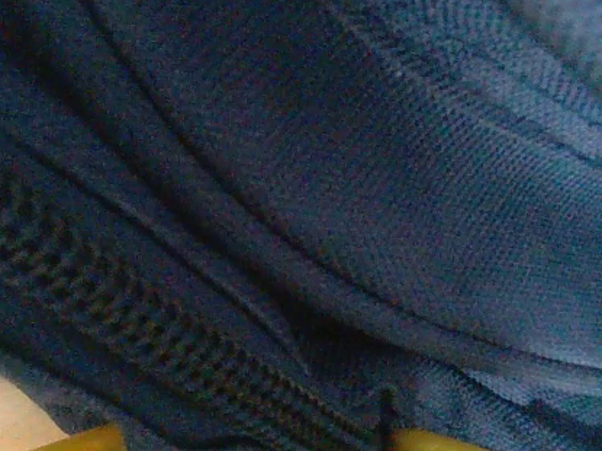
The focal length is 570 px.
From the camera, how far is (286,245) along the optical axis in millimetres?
74

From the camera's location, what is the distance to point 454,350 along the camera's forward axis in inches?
3.27

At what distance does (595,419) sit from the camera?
102 mm

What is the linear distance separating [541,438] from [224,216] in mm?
66

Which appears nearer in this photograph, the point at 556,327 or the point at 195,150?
the point at 195,150

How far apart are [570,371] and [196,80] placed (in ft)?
0.234

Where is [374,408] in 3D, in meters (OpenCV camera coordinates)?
(0.011, 0.027, 0.085)

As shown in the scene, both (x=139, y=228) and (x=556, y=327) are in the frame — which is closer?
(x=139, y=228)

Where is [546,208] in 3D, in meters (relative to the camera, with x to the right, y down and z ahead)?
(0.033, -0.002, 0.080)

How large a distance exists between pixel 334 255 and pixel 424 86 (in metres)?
0.023

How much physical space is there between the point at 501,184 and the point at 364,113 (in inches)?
0.85

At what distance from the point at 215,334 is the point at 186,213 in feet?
0.050

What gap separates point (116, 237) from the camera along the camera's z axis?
2.51 inches

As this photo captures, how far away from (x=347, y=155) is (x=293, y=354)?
28 millimetres

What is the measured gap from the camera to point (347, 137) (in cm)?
6.9

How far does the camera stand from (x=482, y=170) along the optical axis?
74 mm

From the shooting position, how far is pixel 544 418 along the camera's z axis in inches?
3.81

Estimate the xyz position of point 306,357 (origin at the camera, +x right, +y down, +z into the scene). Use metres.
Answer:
(0.001, 0.019, 0.083)

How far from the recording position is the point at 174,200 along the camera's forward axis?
6.9 cm

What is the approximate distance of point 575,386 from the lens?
91mm
